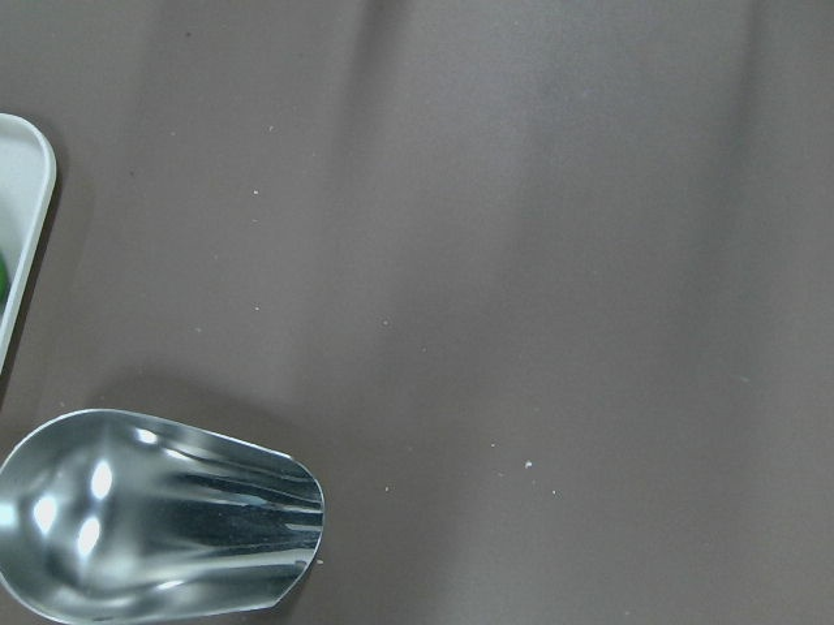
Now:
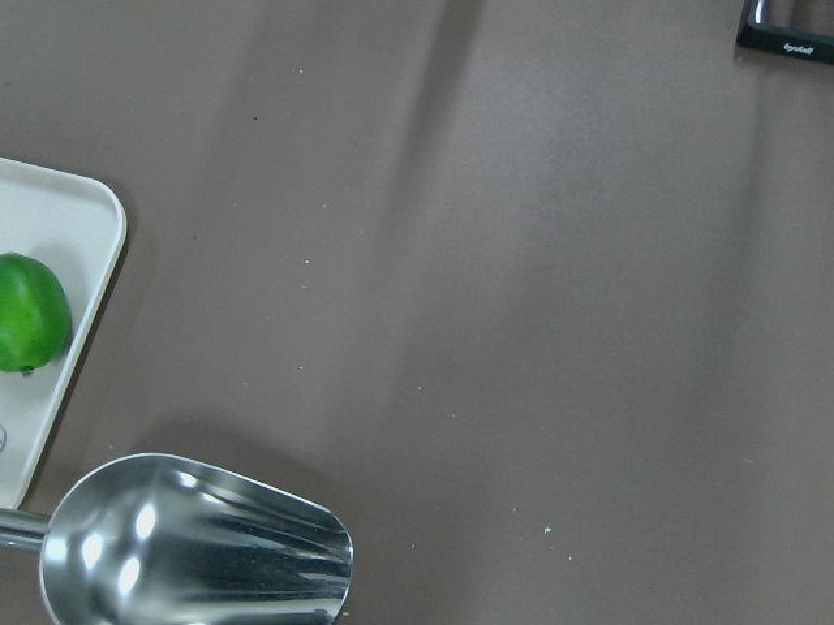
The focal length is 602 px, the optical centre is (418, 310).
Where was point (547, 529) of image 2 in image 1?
[529, 463]
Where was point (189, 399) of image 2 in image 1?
[140, 349]
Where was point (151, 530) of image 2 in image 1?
[109, 489]
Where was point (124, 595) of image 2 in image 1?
[84, 558]
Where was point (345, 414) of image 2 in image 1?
[308, 355]
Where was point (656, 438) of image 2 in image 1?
[644, 361]
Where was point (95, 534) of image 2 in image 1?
[47, 496]
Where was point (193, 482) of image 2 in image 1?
[150, 437]
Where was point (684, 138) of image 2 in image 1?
[670, 24]
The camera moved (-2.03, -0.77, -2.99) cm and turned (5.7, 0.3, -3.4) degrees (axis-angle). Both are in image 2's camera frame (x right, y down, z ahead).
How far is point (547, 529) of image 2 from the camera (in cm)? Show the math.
In image 1: (529, 463)
Lens distortion: small
With the camera's turn undone = (529, 463) rotated by (-5.7, -0.3, 3.4) degrees = (518, 535)
Parallax in x = 518 - 547 = -29 px
Pixels from centre = 518 - 418 = 100 px
Depth = (focal length × move right - pixels from centre × move ahead) / parallax = (602 × (-2.03) - 100 × (-2.99)) / (-29) = (-1222.06 - (-299)) / (-29) = -923.06 / (-29) = 31.8 cm
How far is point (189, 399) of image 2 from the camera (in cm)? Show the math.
In image 1: (140, 349)
Lens distortion: small
With the camera's turn undone = (140, 349) rotated by (-5.7, -0.3, 3.4) degrees = (130, 393)
Parallax in x = 130 - 189 = -59 px
Pixels from centre = 130 - 418 = -288 px
Depth = (focal length × move right - pixels from centre × move ahead) / parallax = (602 × (-2.03) - (-288) × (-2.99)) / (-59) = (-1222.06 - 861.12) / (-59) = -2083.18 / (-59) = 35.3 cm
